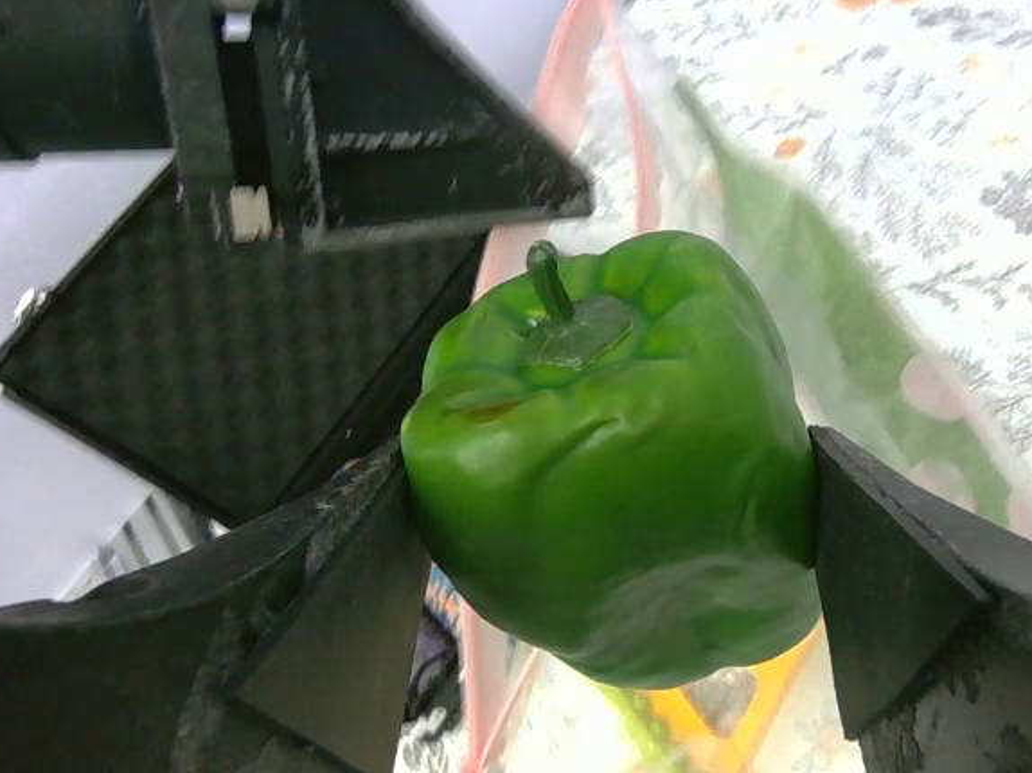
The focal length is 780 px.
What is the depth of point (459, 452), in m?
0.116
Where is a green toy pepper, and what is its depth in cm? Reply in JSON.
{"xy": [604, 435], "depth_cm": 11.5}
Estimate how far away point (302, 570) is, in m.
0.087
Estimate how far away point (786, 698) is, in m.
0.379
